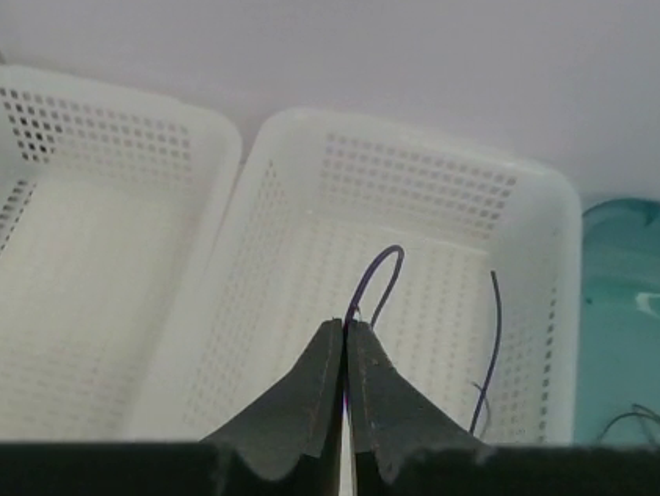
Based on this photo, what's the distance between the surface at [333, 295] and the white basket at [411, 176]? 0.123 m
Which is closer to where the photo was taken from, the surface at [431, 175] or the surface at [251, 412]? the surface at [251, 412]
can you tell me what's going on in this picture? a dark gripper is holding a thin, dark, bent strand over a white plastic basket, with another white basket on the left and a teal container on the right.
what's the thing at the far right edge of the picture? it's a teal container with something thin and dark in it.
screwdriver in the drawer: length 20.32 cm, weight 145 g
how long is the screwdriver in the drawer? it's 20.32 cm long.
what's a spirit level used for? it's used to check whether a surface is perfectly horizontal or vertical.
